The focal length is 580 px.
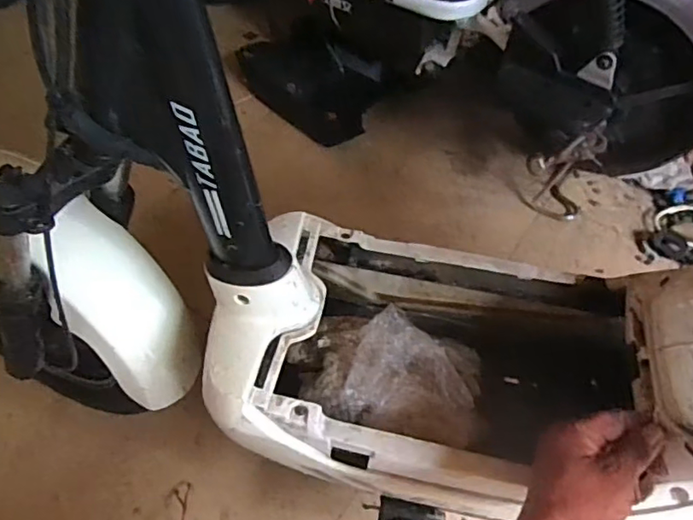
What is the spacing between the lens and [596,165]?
1066 millimetres

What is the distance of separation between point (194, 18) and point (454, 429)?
0.465m

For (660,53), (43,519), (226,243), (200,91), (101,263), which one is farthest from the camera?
(660,53)

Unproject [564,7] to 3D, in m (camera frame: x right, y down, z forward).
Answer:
(0.338, -0.393, 0.919)

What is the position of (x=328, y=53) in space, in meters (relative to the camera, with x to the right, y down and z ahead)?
(-0.041, -0.449, 1.261)

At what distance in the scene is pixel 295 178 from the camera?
1.124 meters

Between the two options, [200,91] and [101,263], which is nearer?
[200,91]

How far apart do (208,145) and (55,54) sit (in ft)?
0.367

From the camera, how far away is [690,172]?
116.8cm

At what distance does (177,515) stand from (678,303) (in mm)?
639

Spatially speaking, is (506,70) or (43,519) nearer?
(43,519)

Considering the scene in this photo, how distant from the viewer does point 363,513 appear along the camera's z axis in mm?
792

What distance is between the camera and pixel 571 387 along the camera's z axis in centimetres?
75.4

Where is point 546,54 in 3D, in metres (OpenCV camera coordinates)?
(0.328, -0.338, 0.971)

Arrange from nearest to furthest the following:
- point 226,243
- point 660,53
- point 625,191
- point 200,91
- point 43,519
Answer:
point 200,91 < point 226,243 < point 43,519 < point 660,53 < point 625,191

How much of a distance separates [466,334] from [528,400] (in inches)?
4.61

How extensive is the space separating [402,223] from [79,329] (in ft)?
2.165

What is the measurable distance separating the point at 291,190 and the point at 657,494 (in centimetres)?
77.0

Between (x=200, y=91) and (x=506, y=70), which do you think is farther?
(x=506, y=70)

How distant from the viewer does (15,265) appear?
1.603 feet

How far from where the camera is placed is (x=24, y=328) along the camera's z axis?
2.013 feet

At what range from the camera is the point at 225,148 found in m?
0.419

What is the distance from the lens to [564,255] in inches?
42.78
